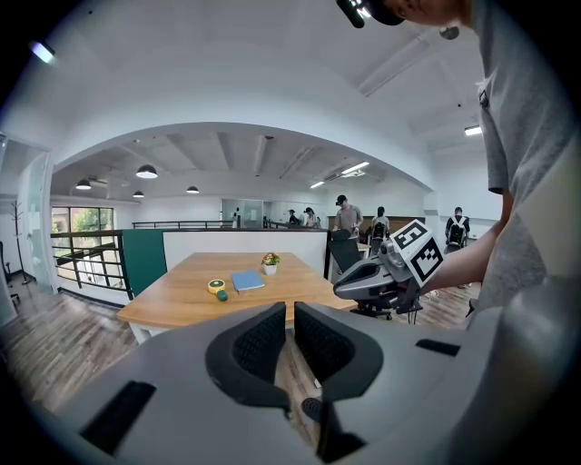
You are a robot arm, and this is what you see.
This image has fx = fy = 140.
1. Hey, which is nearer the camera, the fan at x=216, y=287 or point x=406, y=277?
point x=406, y=277
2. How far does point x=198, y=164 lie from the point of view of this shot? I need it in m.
5.077
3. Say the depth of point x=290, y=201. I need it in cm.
666.7
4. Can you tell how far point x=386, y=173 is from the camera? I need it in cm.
414.0
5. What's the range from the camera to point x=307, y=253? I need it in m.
1.576
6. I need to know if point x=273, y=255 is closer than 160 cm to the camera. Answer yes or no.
yes
